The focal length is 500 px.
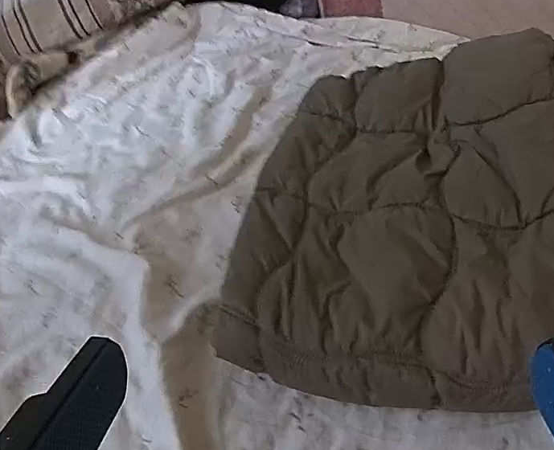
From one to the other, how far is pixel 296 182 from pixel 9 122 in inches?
23.19

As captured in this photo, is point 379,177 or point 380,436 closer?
point 380,436

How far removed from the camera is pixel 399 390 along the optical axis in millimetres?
252

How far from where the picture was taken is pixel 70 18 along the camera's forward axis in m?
0.724

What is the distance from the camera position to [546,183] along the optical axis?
27.2 cm

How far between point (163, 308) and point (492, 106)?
0.287 m

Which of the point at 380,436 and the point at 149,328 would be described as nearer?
the point at 380,436

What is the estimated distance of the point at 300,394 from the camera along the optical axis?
302mm

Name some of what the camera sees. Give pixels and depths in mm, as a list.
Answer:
- bed (28, 241): 468 mm

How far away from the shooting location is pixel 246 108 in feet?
1.965

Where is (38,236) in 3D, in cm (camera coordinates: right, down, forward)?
(-24.8, 1.4, 47.1)

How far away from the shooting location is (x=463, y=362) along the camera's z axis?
238 millimetres

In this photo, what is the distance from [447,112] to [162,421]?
0.977ft

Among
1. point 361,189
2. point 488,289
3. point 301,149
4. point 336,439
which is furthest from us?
point 301,149

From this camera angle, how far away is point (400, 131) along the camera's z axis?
0.373 meters

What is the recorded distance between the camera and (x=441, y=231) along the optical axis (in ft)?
0.925

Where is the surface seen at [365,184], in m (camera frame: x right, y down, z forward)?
(0.059, -0.027, 0.326)

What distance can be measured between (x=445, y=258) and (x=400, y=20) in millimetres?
549
